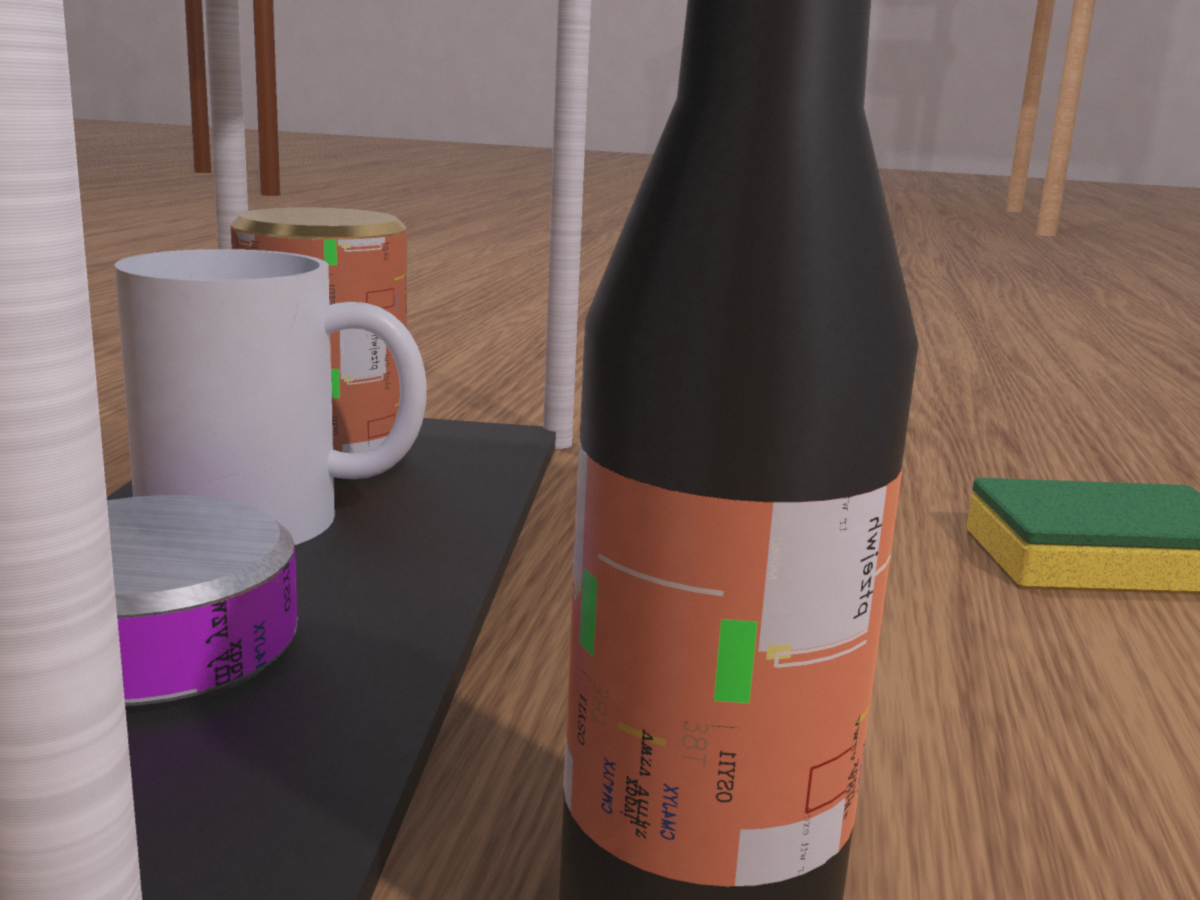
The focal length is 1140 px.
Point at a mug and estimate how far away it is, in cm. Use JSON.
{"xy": [248, 381], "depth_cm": 40.0}
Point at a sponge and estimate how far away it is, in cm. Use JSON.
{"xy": [1090, 533], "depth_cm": 43.7}
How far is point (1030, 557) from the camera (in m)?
0.439
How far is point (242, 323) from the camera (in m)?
0.393
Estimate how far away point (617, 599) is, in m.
0.202
